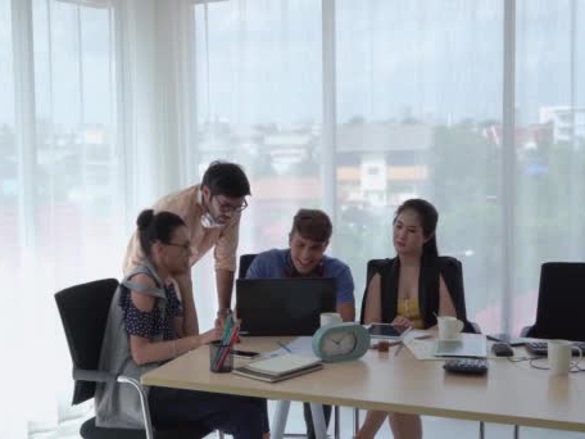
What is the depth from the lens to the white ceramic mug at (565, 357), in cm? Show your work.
Edges: (547, 356), (582, 356)
Real span across the line of sight ≈ 10.2 cm
Span in the image = 582 - 547 = 35 px
Focal length ≈ 740 px
Distance = focal length * real span / span in the image = 740 * 10.2 / 35 = 215.7 cm
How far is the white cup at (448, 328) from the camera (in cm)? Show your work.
Edges: (437, 326), (463, 326)
Real span across the line of sight ≈ 8.9 cm
Span in the image = 463 - 437 = 26 px
Distance = focal length * real span / span in the image = 740 * 8.9 / 26 = 253.3 cm
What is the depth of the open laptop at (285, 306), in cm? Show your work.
Edges: (235, 306), (335, 306)
Real span across the line of sight ≈ 35.9 cm
Span in the image = 335 - 235 = 100 px
Distance = focal length * real span / span in the image = 740 * 35.9 / 100 = 265.7 cm
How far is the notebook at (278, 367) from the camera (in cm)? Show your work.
Edges: (233, 373), (322, 364)
Real span across the line of sight ≈ 26.8 cm
Span in the image = sqrt((322 - 233)^2 + (373 - 364)^2) = 89 px
Distance = focal length * real span / span in the image = 740 * 26.8 / 89 = 222.8 cm
